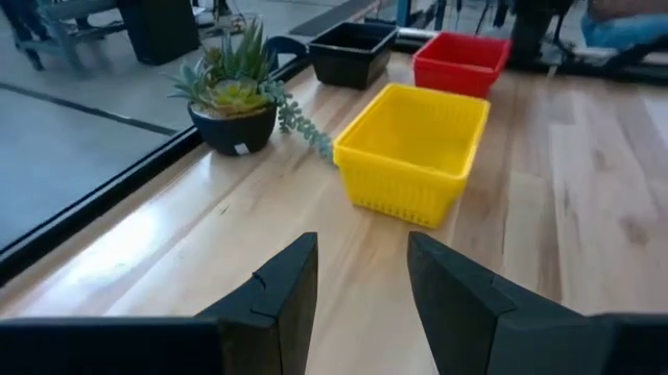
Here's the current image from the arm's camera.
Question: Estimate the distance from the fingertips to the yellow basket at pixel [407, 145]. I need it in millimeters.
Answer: 319

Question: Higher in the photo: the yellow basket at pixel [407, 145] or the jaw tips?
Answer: the yellow basket at pixel [407, 145]

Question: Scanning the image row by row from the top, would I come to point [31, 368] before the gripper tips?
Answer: no

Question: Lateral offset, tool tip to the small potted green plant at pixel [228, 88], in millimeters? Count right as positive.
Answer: -128

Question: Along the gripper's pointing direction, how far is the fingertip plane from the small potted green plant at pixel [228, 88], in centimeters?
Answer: 28.1

